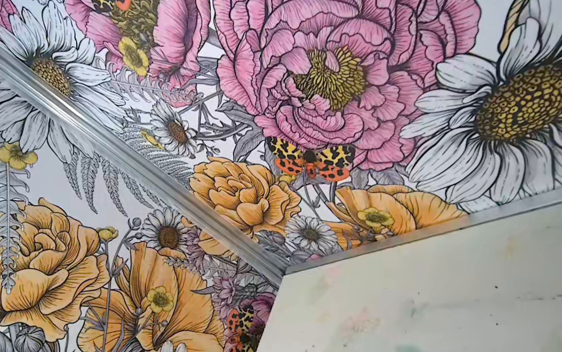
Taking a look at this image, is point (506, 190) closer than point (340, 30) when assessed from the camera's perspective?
No

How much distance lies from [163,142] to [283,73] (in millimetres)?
345

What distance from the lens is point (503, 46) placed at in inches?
17.92

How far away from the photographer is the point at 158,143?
78.6 centimetres

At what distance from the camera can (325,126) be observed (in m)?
0.608

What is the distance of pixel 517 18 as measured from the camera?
0.436 metres

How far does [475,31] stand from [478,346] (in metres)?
0.342

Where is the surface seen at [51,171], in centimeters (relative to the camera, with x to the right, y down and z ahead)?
(-50.0, -1.0, 73.0)

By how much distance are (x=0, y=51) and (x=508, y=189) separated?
3.170ft

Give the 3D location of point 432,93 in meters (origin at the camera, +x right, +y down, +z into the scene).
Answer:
(0.188, -0.091, 0.515)

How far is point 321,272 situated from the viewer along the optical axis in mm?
810

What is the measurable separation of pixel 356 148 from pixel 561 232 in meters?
0.277

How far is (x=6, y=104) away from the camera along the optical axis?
72.4 cm

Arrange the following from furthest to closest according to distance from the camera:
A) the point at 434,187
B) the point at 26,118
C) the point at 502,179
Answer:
the point at 26,118
the point at 434,187
the point at 502,179

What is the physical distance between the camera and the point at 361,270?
2.344 ft

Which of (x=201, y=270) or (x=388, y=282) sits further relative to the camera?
(x=201, y=270)

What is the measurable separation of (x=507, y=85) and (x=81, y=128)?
2.553ft

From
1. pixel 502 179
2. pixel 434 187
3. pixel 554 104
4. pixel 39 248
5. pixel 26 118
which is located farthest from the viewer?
pixel 26 118

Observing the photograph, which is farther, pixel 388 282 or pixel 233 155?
pixel 233 155

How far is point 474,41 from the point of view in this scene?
1.515 ft

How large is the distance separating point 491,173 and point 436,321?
0.696ft

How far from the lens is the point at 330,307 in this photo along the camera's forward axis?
27.87 inches

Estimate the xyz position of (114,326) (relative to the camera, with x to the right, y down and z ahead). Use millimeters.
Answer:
(-357, 301, 691)
